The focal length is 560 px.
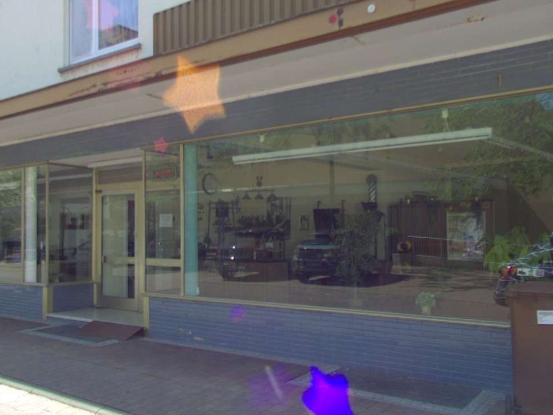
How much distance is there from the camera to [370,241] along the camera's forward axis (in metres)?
10.2

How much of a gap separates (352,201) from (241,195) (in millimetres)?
2667

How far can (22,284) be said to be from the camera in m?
10.9

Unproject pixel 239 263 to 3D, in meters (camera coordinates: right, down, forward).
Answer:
(-0.70, 0.99, 10.31)

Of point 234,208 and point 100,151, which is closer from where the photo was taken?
point 100,151

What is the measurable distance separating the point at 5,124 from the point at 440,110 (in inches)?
238

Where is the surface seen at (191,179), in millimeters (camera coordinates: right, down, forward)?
(-1177, -379, 7652)

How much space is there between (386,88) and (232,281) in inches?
207

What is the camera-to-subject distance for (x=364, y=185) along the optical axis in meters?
11.9

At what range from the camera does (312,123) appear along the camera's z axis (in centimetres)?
656

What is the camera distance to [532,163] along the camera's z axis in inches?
566

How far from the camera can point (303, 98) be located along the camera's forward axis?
6631mm

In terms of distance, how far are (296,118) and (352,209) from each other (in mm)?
5592

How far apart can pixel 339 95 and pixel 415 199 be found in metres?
5.96

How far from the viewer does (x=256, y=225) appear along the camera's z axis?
1279cm

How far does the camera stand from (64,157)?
8941 mm

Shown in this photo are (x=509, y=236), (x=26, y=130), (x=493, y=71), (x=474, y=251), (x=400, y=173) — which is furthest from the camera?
(x=400, y=173)

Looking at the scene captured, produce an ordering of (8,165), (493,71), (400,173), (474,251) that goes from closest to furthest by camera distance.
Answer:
(493,71)
(8,165)
(474,251)
(400,173)

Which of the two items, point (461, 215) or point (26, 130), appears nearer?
point (26, 130)

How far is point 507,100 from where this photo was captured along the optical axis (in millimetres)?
5778

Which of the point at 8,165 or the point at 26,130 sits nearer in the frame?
the point at 26,130

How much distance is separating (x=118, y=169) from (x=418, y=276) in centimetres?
556

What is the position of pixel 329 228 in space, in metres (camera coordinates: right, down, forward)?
(0.92, 0.37, 10.37)
